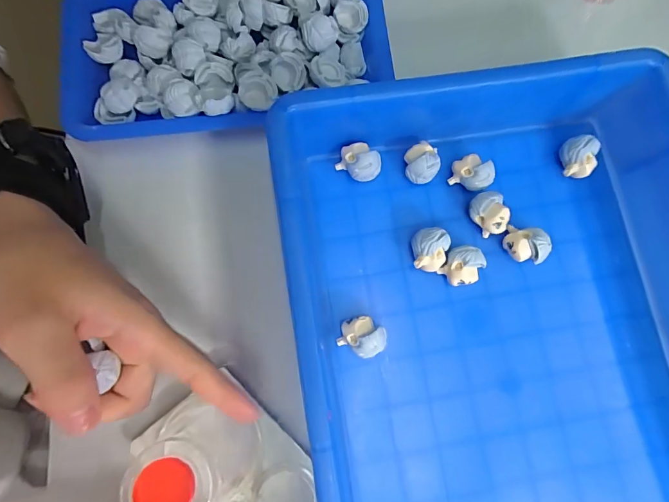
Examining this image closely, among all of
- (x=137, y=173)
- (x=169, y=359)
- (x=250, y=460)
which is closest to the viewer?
(x=169, y=359)

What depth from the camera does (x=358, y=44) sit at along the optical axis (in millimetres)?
274

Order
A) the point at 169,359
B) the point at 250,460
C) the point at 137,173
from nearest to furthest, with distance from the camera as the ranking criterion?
the point at 169,359 < the point at 250,460 < the point at 137,173

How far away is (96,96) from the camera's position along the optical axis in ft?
0.881

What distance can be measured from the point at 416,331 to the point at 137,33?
0.868 feet

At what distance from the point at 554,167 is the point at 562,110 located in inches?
1.53

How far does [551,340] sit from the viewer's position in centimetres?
25.0

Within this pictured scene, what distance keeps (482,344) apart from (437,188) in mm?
109

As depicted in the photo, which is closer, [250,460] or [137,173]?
[250,460]

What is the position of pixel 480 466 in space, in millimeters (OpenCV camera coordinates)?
(90, 131, 237)

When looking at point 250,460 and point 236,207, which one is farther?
point 236,207

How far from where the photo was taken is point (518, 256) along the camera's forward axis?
0.245 metres

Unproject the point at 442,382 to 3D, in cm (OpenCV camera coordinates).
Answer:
(7.0, 8.4, 24.7)

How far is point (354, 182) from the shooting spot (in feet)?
0.878

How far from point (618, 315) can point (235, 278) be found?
25.8cm

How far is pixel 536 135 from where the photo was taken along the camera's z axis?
0.885 feet

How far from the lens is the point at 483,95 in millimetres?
231

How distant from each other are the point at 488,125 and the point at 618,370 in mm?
185

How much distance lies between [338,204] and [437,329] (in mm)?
106

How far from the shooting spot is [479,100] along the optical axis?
23.5 centimetres

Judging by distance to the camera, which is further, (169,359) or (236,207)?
(236,207)

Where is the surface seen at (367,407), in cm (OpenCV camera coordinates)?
(2.1, 9.8, 24.6)

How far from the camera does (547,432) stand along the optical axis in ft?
0.783
